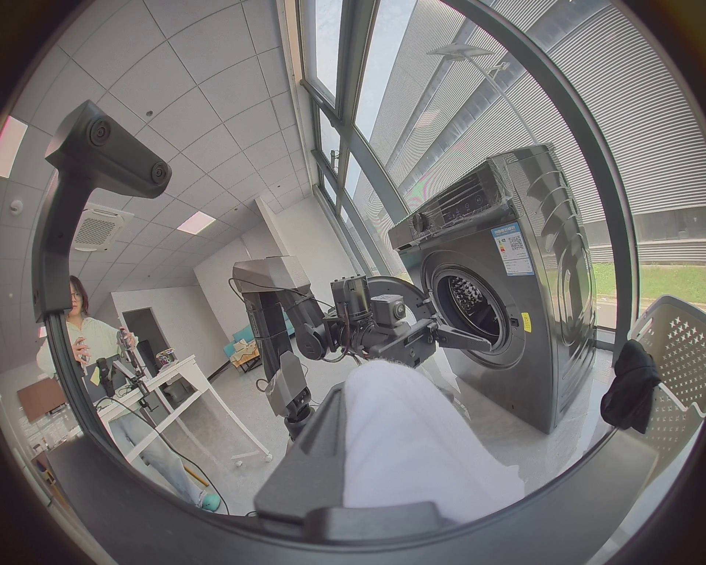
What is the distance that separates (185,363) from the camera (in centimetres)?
74.8

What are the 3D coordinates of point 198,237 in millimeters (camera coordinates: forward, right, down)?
(3290, -3263, -963)

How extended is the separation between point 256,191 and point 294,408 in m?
3.882

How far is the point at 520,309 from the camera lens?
35.4cm

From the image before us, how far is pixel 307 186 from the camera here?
4.070 metres

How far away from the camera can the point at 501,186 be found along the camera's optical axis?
0.275 metres

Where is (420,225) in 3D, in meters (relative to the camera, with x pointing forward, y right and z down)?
(0.549, 0.204, -0.177)

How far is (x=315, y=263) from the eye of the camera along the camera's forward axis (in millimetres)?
4542

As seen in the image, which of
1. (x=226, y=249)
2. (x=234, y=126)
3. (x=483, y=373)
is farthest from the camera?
(x=226, y=249)

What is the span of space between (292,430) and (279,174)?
3.845m

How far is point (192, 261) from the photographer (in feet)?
12.704

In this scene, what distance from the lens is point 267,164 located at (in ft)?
8.808

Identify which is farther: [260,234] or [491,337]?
[260,234]

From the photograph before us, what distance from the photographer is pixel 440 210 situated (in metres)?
0.452

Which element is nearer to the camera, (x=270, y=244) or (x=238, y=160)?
(x=238, y=160)

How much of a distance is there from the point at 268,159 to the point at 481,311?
340.4cm

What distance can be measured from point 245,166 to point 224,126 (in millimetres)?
880

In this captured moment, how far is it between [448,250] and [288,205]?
4742mm

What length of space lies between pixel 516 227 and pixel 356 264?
4.317m

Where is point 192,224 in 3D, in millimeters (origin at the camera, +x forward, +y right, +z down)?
(2778, -2958, -1089)

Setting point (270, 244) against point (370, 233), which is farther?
point (270, 244)

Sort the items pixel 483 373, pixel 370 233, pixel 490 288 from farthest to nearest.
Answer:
pixel 370 233 → pixel 483 373 → pixel 490 288

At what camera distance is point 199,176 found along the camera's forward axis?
1.993 m
